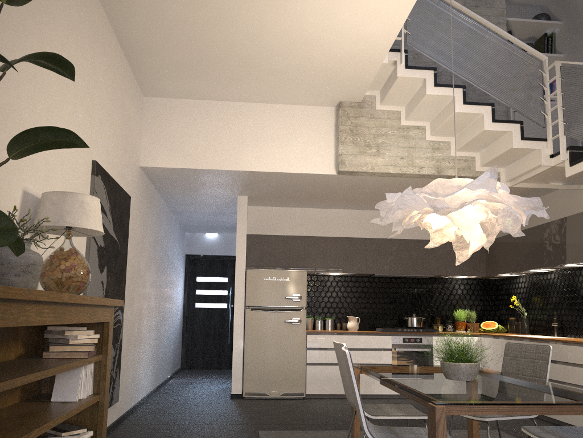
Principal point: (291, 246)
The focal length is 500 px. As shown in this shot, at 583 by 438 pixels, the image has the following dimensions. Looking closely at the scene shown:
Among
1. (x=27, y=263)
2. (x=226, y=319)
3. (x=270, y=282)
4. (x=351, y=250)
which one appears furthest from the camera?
(x=226, y=319)

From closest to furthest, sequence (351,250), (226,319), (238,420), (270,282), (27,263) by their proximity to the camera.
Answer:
(27,263), (238,420), (270,282), (351,250), (226,319)

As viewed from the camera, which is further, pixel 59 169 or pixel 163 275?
pixel 163 275

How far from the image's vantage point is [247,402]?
6377 mm

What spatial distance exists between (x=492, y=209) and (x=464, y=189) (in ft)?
0.85

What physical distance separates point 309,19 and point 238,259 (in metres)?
3.48

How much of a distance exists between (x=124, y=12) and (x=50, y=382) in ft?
9.77

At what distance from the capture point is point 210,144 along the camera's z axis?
578cm

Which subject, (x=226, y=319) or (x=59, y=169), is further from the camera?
(x=226, y=319)

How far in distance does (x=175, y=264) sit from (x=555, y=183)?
5.95 metres

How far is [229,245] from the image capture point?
10.3 meters

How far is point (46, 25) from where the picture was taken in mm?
3000

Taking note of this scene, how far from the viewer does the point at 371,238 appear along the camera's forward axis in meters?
7.39

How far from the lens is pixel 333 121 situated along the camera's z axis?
595 cm

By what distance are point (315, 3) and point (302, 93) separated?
1650mm

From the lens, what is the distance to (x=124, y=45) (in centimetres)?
468

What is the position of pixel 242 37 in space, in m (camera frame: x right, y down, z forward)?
(-0.44, -1.87, 4.52)

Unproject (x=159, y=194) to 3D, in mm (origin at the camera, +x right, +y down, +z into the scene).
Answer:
(-1834, -723, 7013)

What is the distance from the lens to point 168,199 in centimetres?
732

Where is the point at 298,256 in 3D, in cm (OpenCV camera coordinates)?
(10, 15, 725)

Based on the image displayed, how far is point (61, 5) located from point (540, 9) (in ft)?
20.8

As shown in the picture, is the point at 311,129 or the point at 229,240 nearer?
the point at 311,129

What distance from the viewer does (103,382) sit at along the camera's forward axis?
2968 millimetres
